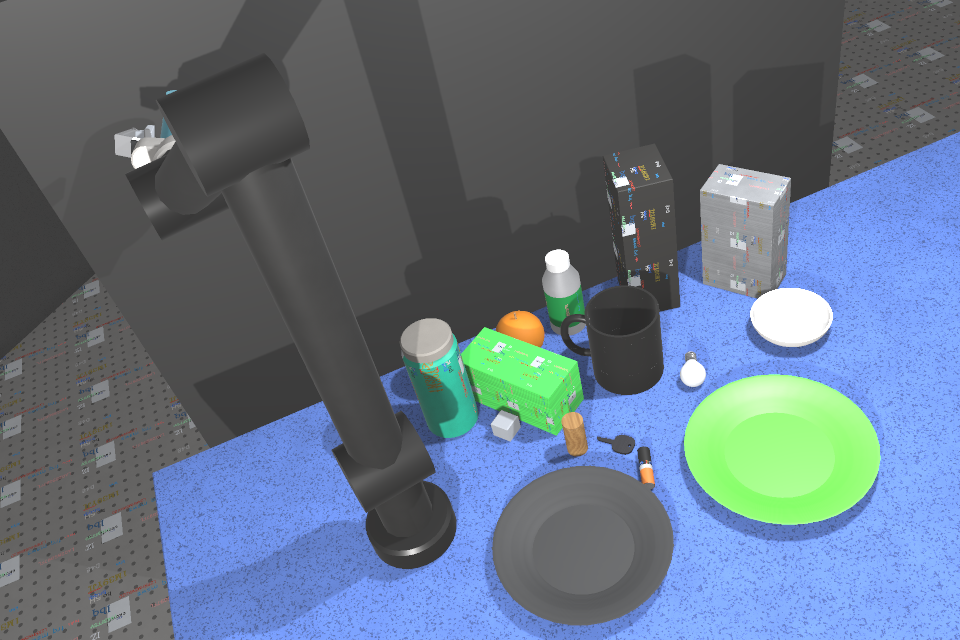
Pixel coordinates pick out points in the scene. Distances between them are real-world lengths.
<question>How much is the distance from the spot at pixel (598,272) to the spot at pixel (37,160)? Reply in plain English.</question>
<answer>The distance from the spot at pixel (598,272) to the spot at pixel (37,160) is 0.98 metres.</answer>
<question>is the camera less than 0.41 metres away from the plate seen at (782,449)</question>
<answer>No</answer>
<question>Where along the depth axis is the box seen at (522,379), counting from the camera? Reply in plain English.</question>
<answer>The camera depth at the box seen at (522,379) is 1.06 metres.</answer>
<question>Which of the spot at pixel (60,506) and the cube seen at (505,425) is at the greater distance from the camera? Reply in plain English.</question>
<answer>In this photo, of the spot at pixel (60,506) and the cube seen at (505,425), the more distant one is the spot at pixel (60,506).</answer>
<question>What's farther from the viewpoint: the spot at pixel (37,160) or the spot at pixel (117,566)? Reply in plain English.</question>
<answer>Between the spot at pixel (37,160) and the spot at pixel (117,566), the one lying at greater depth is the spot at pixel (117,566).</answer>
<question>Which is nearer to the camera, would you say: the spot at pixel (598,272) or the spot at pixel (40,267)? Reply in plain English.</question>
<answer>The spot at pixel (598,272) and the spot at pixel (40,267) differ in depth, and the closer of them is the spot at pixel (598,272).</answer>
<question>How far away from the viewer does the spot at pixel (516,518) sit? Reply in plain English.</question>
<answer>The z-distance from the camera to the spot at pixel (516,518) is 0.99 metres.</answer>
